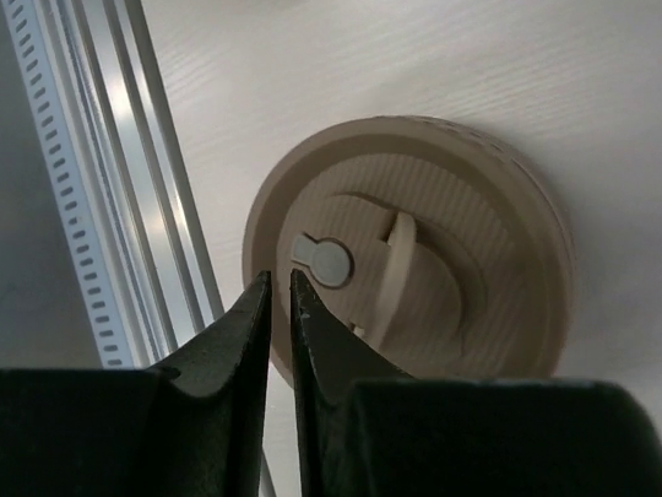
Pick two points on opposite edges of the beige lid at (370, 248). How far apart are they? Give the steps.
True size ≈ 11.3 cm
Edge pixels: (244, 250), (570, 245)
Apparent size = √((570 - 244)² + (250 - 245)²) = 326 px
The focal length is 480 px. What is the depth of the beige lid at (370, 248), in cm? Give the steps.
Distance = focal length × true size / apparent size = 480 × 11.3 / 326 = 16.6 cm
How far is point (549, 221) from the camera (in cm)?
14.2
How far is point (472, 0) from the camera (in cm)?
19.0
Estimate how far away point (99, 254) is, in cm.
34.9
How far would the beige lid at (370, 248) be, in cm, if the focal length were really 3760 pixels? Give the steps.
Distance = focal length × true size / apparent size = 3760 × 11.3 / 326 = 130.3 cm
